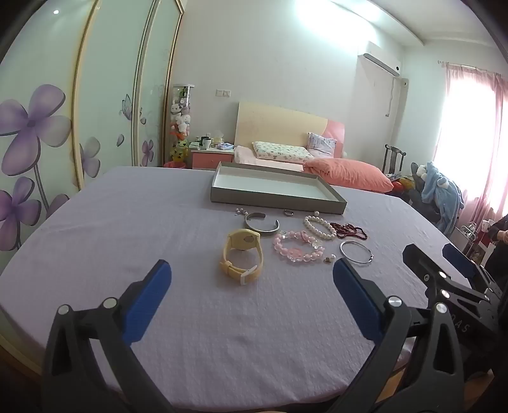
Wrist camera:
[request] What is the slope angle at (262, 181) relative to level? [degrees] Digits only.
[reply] 2
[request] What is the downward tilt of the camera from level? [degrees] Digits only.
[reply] 28
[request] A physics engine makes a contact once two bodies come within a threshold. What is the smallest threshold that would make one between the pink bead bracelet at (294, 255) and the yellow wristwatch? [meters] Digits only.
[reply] 0.031
